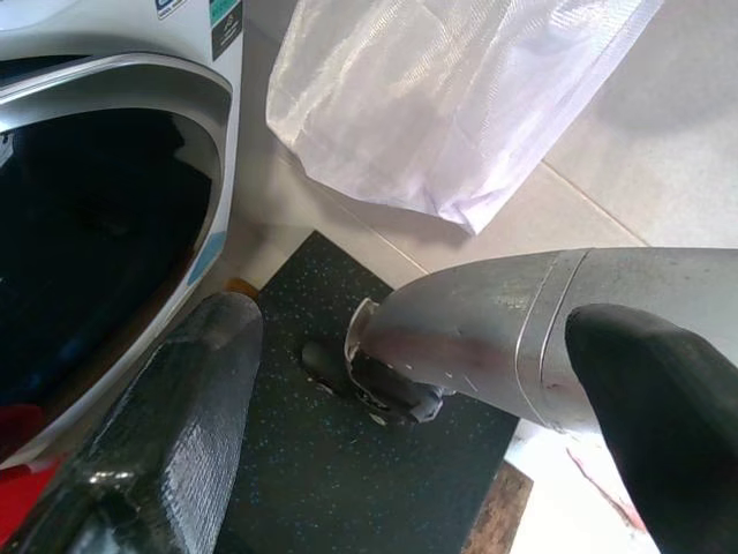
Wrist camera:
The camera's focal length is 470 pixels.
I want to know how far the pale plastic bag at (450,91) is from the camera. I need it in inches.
13.6 in

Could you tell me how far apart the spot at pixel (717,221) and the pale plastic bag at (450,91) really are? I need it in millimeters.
276 mm

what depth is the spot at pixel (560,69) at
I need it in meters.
0.295 m

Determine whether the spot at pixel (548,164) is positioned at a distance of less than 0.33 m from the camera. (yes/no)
no

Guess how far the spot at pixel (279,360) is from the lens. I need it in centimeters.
76.2 cm

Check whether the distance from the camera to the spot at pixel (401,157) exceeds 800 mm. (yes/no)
no

